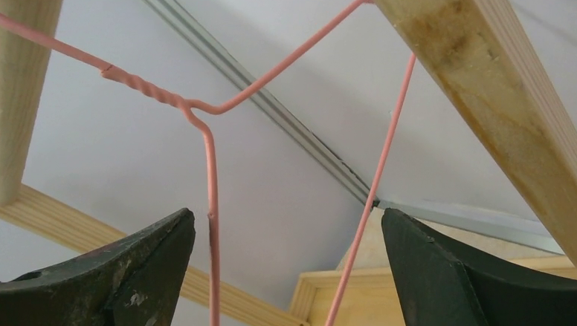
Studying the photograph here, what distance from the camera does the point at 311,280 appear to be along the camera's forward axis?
2.246 feet

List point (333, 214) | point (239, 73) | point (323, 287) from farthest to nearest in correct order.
1. point (333, 214)
2. point (323, 287)
3. point (239, 73)

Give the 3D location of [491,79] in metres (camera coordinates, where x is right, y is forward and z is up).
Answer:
(0.050, 0.077, 0.020)

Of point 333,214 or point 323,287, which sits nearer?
point 323,287

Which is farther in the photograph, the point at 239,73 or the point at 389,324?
the point at 239,73

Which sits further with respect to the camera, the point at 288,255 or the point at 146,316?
the point at 288,255

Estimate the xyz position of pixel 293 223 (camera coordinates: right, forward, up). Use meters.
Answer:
(0.011, 0.716, -0.134)

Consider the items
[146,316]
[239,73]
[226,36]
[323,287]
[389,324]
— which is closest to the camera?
[146,316]

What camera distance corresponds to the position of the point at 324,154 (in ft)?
2.369

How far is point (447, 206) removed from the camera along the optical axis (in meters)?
0.592

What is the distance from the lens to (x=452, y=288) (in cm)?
8.4

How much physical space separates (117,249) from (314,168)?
0.650 meters

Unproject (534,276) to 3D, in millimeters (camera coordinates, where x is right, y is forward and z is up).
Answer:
(56, 70, -26)

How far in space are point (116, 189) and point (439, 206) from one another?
0.592 metres

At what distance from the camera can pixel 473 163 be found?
1.473 feet

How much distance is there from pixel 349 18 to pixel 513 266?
1.145 ft

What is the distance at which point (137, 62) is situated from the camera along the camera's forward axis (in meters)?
0.572

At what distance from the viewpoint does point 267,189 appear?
0.687 meters

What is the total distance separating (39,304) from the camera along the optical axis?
0.192 ft

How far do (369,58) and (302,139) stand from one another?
0.316 m

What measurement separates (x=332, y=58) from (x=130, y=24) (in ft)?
1.206

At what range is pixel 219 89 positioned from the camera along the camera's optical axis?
0.636 meters

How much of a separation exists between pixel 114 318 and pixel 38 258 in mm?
576
